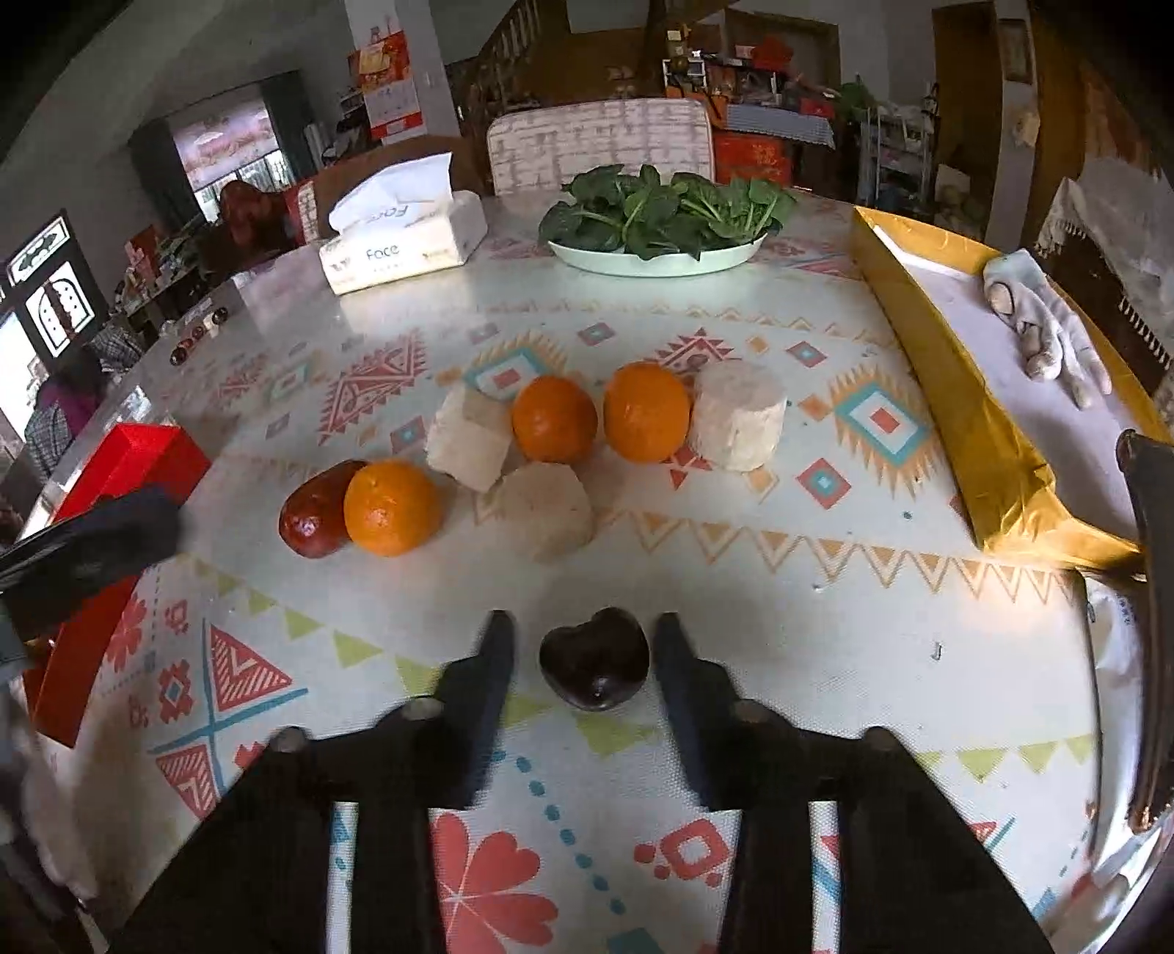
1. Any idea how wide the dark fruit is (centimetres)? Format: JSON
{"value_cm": 2.8}
